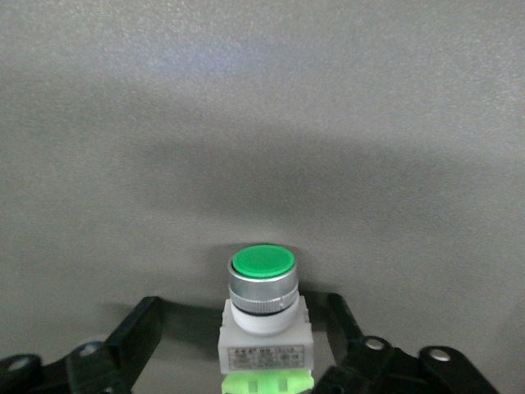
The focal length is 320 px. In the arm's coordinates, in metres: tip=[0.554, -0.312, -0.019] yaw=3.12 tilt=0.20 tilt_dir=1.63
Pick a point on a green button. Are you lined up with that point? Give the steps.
Green button: pixel (260, 319)
Going straight down, the gripper lands at: (245, 320)
Error right in the image ≈ 0.008 m
Error up in the image ≈ 0.029 m
Image right, in the arm's axes = (cos(yaw), sin(yaw)) = (cos(3.12), sin(3.12)) = (-1.000, 0.022)
Image up, in the arm's axes = (-sin(yaw), cos(yaw)) = (-0.022, -1.000)
Move = error right · image right + error up · image up = 0.008 · (-1.000, 0.022) + 0.029 · (-0.022, -1.000) = (-0.009, -0.029) m
Goal = tip + move = (0.554, -0.312) + (-0.009, -0.029) = (0.545, -0.341) m
Length of the move = √((-0.009)² + (-0.029)²) = 0.030 m
Lined up (within 0.02 m)? 0.030 ≥ 0.02, so no
